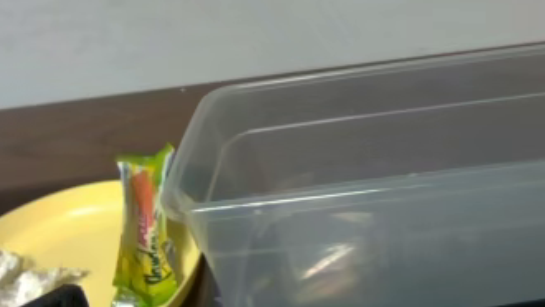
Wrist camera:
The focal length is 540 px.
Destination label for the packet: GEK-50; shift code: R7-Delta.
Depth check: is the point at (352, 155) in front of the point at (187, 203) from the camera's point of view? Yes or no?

no

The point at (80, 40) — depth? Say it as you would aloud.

sixty-three centimetres

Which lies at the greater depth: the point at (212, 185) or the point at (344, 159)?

the point at (344, 159)

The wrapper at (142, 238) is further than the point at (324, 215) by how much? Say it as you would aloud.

twelve centimetres

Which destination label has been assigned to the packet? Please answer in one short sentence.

The packet's destination label is GEK-50.

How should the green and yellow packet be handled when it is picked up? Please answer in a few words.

Grip it gently, without crushing it.

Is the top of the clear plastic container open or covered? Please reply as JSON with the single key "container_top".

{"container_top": "open"}

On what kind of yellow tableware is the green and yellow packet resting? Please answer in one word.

Plate

